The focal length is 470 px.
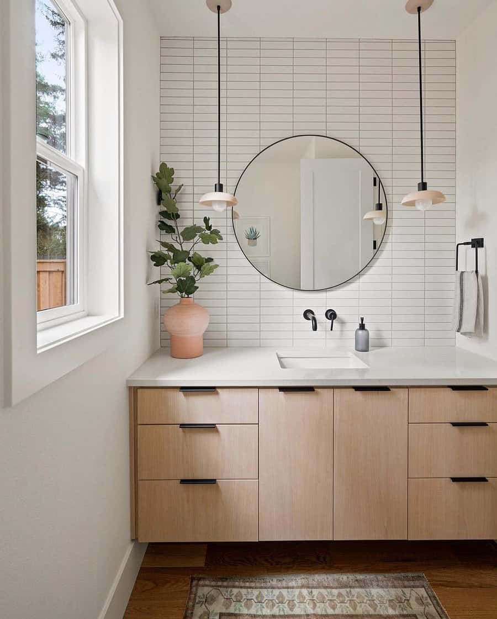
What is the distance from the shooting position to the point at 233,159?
2629 mm

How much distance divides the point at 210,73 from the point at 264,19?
40 centimetres

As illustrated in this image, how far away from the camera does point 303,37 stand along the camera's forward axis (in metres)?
2.59

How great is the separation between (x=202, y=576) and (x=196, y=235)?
158 cm

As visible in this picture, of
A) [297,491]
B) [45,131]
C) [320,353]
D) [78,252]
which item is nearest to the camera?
[45,131]

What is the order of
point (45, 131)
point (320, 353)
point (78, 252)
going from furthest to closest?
point (320, 353), point (78, 252), point (45, 131)

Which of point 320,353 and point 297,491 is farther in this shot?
point 320,353

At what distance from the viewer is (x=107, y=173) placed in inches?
67.7

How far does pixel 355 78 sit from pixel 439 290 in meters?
1.28

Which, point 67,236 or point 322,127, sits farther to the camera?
point 322,127

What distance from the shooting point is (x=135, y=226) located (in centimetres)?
204

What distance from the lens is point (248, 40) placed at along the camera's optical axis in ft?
8.49

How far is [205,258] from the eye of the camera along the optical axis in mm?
2521

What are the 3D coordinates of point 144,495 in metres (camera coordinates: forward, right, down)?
(1.96, -0.43, 0.77)

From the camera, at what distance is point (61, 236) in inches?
59.6

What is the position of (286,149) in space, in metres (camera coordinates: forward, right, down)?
(2.61, 0.21, -0.89)

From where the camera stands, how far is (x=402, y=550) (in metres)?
2.19

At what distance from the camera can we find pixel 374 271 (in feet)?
8.72

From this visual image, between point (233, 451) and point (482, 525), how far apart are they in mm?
1093

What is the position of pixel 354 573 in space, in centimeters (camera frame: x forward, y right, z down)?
(202, 46, 113)

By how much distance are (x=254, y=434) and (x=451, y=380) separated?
0.85 metres

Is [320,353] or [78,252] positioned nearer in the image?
[78,252]

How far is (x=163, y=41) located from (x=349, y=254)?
1.56m
